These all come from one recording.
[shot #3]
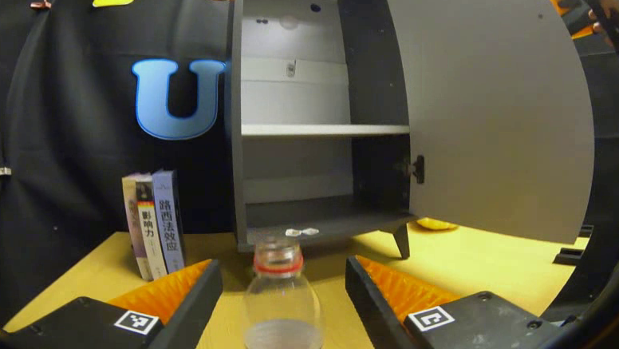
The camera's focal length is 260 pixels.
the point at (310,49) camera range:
67 cm
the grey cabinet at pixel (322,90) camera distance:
70 cm
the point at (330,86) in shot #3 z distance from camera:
70 cm
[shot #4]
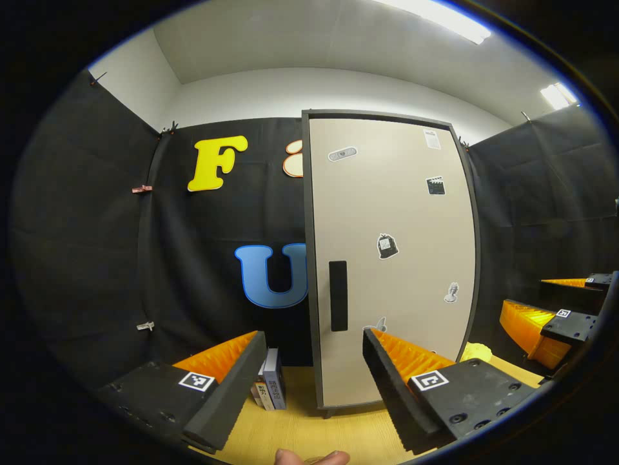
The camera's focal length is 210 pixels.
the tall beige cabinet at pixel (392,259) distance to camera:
36 cm
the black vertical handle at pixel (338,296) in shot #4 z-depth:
36 cm
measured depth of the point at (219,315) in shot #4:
77 cm
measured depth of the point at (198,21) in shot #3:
68 cm
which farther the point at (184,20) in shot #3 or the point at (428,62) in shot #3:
the point at (184,20) in shot #3
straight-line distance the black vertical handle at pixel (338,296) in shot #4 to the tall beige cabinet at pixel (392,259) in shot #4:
13 cm
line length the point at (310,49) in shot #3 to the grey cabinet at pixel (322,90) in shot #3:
15 cm
